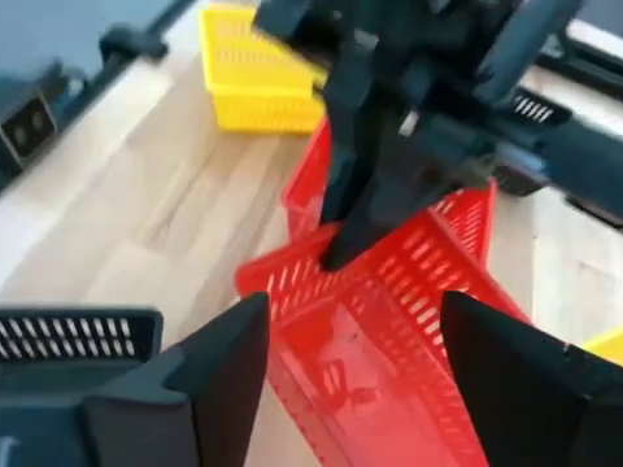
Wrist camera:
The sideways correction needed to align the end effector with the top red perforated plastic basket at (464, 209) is 12 centimetres to the right.
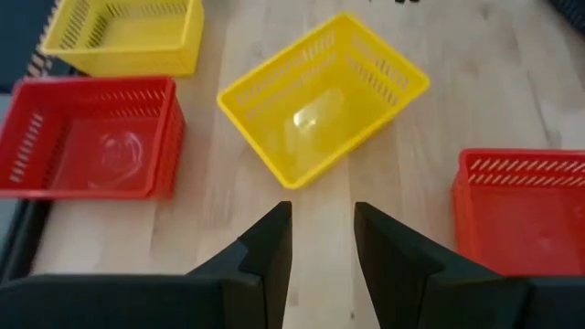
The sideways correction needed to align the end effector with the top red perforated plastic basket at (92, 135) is 22 centimetres to the left.
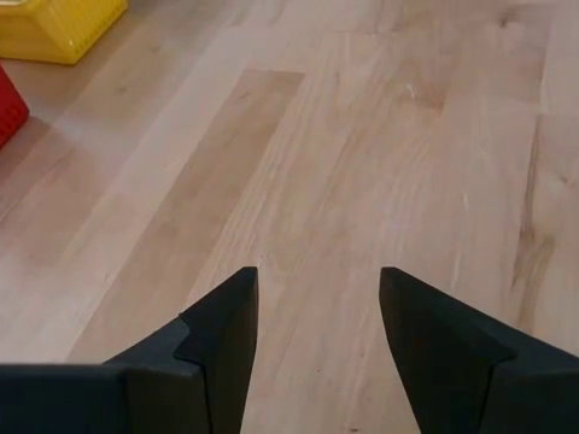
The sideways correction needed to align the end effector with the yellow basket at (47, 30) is 20 centimetres to the left.
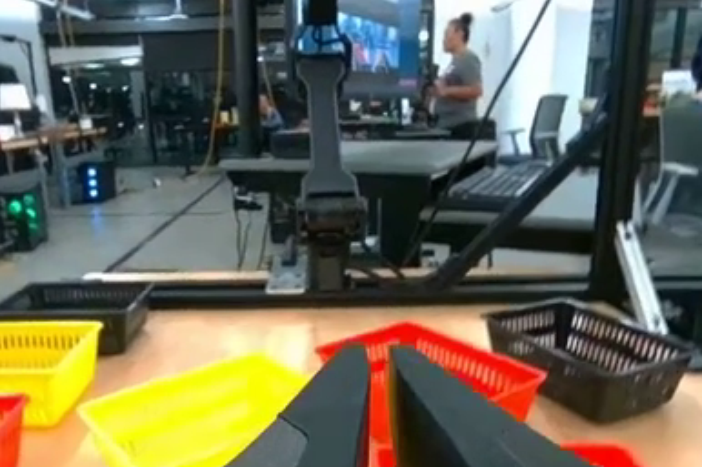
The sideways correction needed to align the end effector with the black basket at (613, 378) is 22 centimetres to the right.
